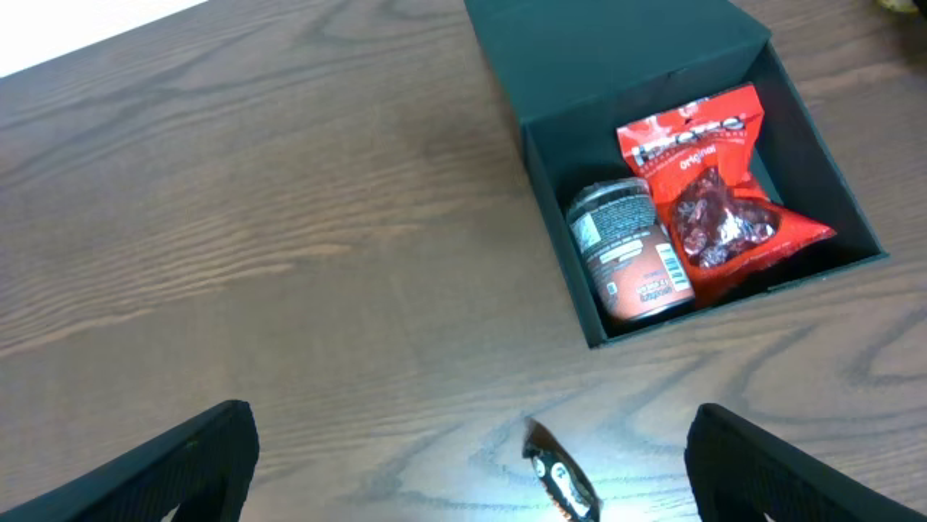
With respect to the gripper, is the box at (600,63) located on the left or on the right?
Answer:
Right
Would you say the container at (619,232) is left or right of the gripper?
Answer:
Right
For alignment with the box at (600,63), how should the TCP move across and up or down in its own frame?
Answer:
Right 109mm / up 49mm
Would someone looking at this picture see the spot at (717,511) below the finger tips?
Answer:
Yes
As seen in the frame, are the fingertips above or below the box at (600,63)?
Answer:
Below
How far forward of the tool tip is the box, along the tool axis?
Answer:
344mm
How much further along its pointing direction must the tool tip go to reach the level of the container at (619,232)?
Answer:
256mm
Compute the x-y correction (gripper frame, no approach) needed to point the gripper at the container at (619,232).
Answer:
Right 114mm / down 64mm
